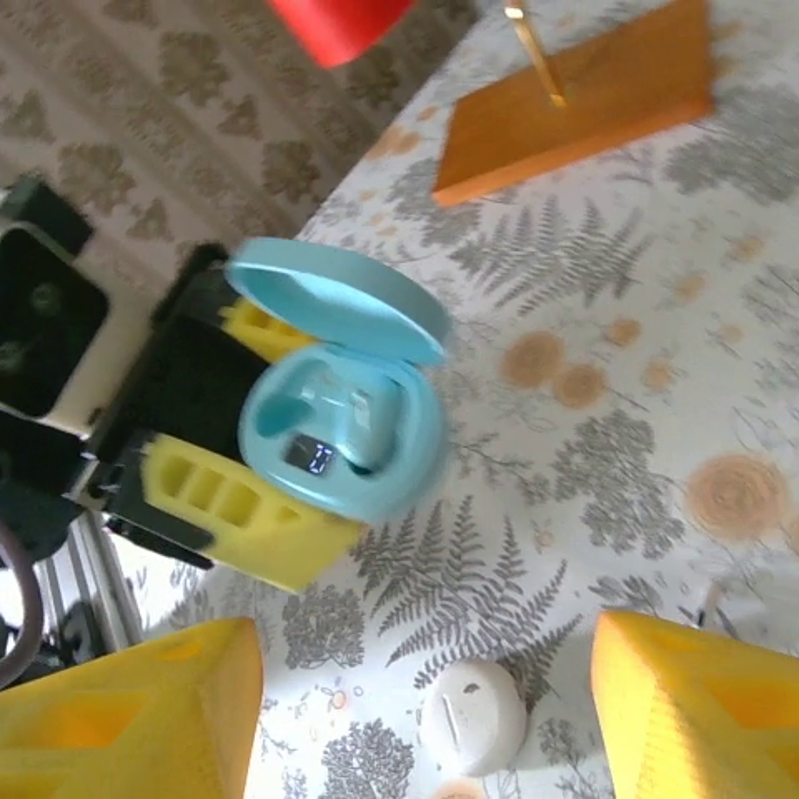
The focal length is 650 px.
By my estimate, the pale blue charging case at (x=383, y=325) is 155mm from the camera.
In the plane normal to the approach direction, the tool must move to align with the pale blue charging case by 9mm to the left and 22mm up.
